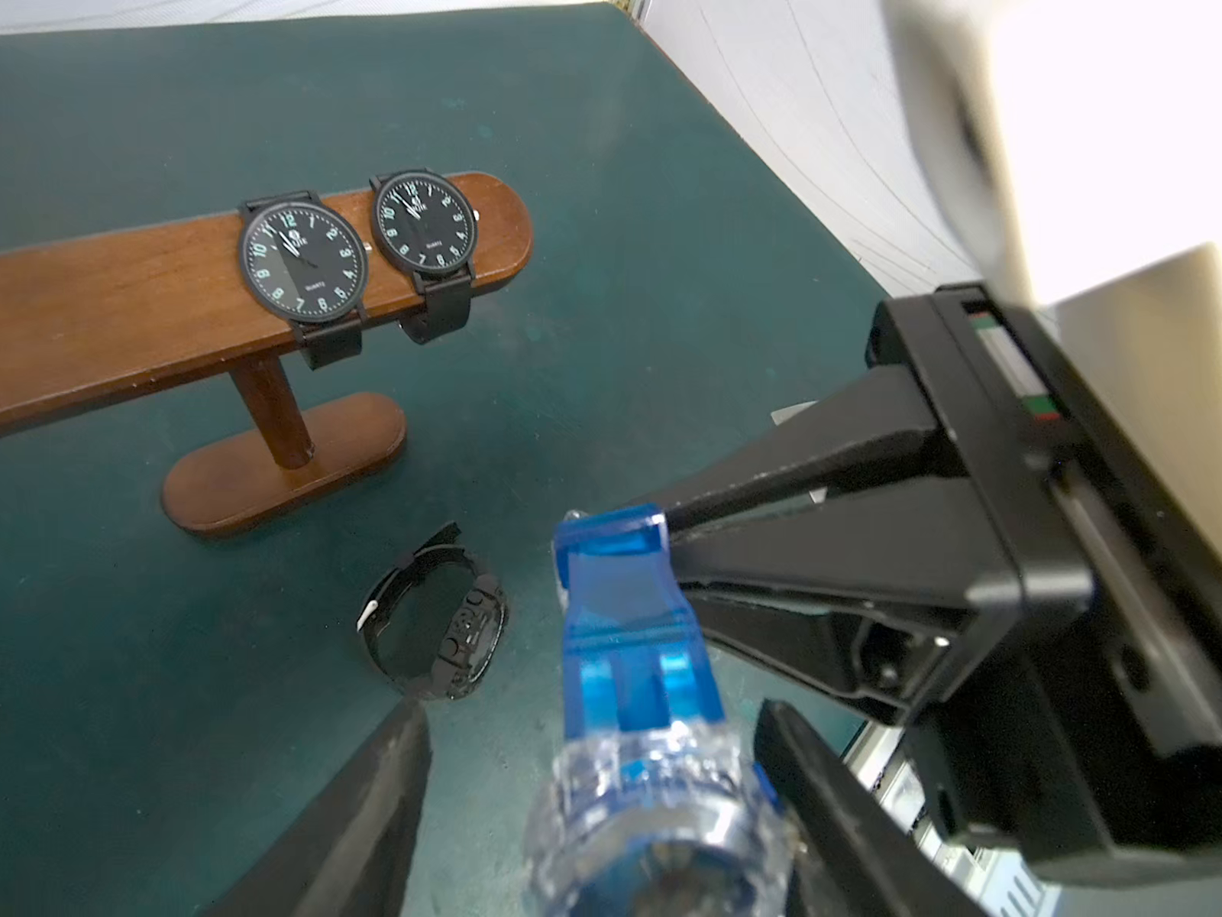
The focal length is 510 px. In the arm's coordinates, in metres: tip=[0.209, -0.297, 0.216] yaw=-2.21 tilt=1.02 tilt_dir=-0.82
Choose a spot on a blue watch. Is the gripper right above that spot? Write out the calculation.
Blue watch: pixel (621, 636)
Spot straight below the gripper: (592, 732)
Offset right in the picture ≈ -0.003 m
Offset up in the picture ≈ 0.012 m
Picture right, in the arm's axes = (cos(yaw), sin(yaw)) = (cos(-2.21), sin(-2.21)) = (-0.597, -0.803)
Picture up, in the arm's axes = (-sin(yaw), cos(yaw)) = (0.803, -0.597)
Move = offset right * picture right + offset up * picture up = -0.003 * (-0.597, -0.803) + 0.012 * (0.803, -0.597) = (0.011, -0.005) m
Goal = tip + move = (0.209, -0.297) + (0.011, -0.005) = (0.220, -0.302) m
Length of the move = sqrt(0.011^2 + (-0.005)^2) = 0.012 m
Lined up (within 0.02 m)? 0.012 < 0.02, so yes
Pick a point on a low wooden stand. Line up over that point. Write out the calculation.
Low wooden stand: pixel (105, 309)
Spot straight below the gripper: (592, 732)
Offset right in the picture ≈ -0.141 m
Offset up in the picture ≈ 0.107 m
Picture right, in the arm's axes = (cos(yaw), sin(yaw)) = (cos(-2.21), sin(-2.21)) = (-0.597, -0.803)
Picture up, in the arm's axes = (-sin(yaw), cos(yaw)) = (0.803, -0.597)
Move = offset right * picture right + offset up * picture up = -0.141 * (-0.597, -0.803) + 0.107 * (0.803, -0.597) = (0.170, 0.049) m
Goal = tip + move = (0.209, -0.297) + (0.170, 0.049) = (0.379, -0.248) m
Length of the move = sqrt(0.170^2 + 0.049^2) = 0.177 m
Lined up before moving (within 0.02 m)? 0.177 >= 0.02, so no
